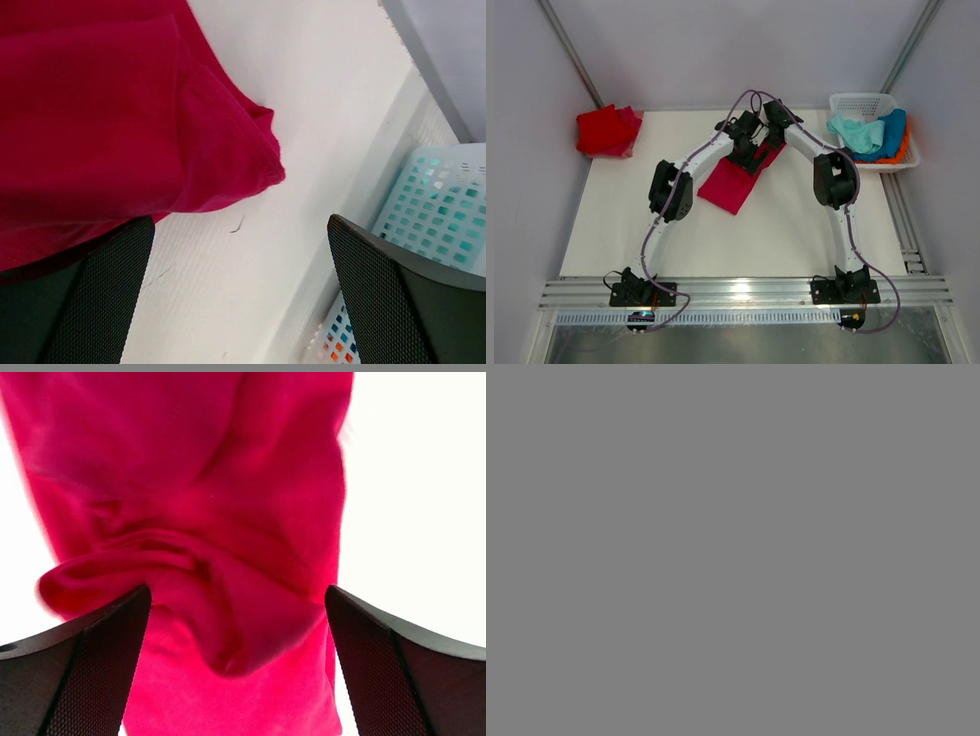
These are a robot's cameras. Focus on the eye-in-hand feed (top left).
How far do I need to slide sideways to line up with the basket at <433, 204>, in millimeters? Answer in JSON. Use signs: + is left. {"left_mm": -168}
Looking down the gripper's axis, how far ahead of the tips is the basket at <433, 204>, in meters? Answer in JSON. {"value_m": 0.069}
